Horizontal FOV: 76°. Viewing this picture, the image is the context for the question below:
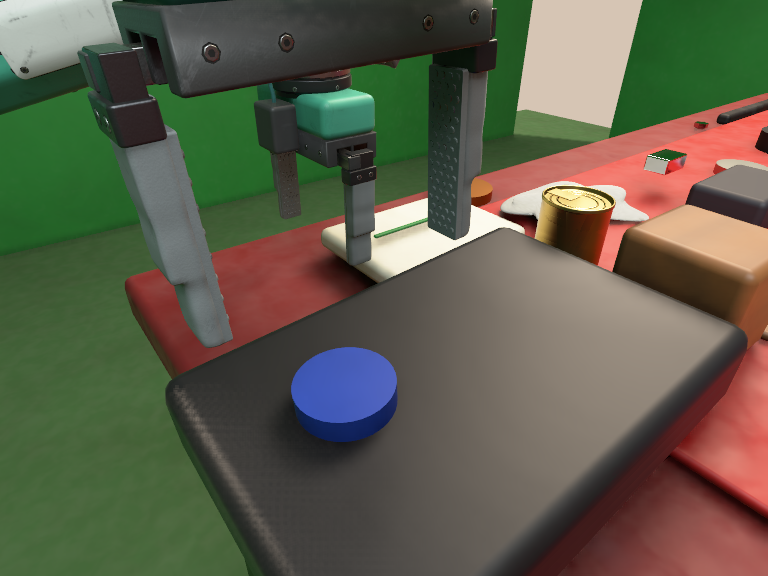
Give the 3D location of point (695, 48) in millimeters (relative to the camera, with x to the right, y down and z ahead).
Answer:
(1623, -1248, 2560)

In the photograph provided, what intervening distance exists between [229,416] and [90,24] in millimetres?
247

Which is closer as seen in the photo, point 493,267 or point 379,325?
point 379,325

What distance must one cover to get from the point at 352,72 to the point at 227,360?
266.6 cm

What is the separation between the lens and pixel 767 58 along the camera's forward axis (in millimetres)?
2343

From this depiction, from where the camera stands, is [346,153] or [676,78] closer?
[346,153]

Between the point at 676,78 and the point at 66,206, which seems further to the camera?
the point at 676,78

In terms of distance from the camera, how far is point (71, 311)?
1690 mm

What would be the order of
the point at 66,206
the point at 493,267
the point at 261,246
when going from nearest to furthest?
1. the point at 493,267
2. the point at 261,246
3. the point at 66,206

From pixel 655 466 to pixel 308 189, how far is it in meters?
2.58

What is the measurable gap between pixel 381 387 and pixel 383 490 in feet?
0.17

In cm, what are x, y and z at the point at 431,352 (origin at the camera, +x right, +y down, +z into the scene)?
(2.8, 3.8, 28.8)

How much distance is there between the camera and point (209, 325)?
0.17m

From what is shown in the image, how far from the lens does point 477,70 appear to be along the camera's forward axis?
189 millimetres

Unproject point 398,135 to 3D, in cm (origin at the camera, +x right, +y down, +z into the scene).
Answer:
(9.0, -94.5, 304.3)

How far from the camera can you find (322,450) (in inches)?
9.18

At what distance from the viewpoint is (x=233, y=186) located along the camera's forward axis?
8.262ft

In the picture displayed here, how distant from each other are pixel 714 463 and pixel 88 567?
1.11 m

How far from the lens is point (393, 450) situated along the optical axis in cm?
23.2

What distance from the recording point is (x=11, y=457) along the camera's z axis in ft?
3.85

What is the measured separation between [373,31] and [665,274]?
0.939 feet

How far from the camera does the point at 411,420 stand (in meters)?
0.25

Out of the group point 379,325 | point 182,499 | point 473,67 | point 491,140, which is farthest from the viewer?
point 491,140
